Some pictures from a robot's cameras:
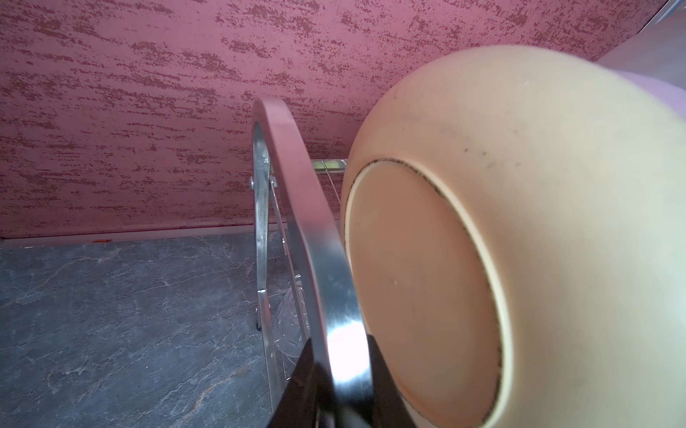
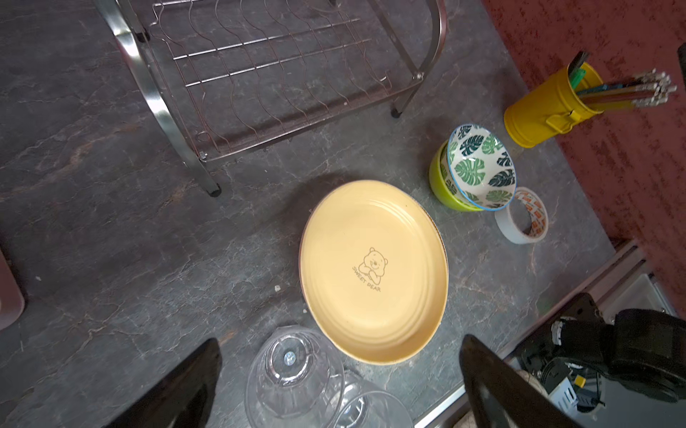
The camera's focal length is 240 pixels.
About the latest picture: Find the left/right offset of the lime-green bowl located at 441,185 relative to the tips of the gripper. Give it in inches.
Should be 5.9 inches right.
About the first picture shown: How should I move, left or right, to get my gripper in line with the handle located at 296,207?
Left, as far as I can tell.
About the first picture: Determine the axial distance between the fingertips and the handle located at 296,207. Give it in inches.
Roughly 0.3 inches ahead of the tips.
